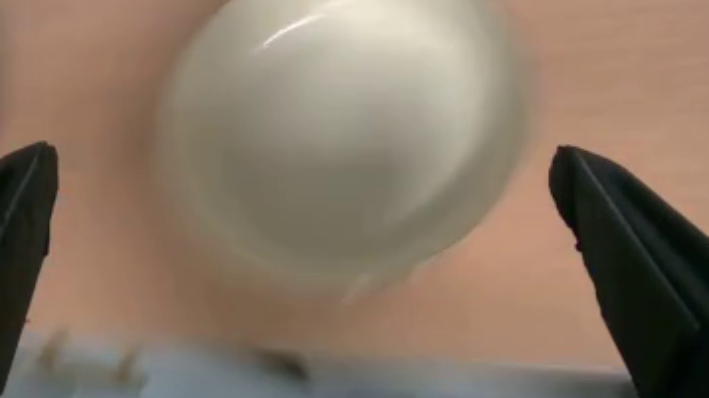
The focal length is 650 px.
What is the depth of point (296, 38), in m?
0.271
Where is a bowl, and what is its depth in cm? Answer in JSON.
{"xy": [345, 119], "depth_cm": 25.8}
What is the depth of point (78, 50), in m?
0.321
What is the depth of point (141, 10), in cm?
31.9
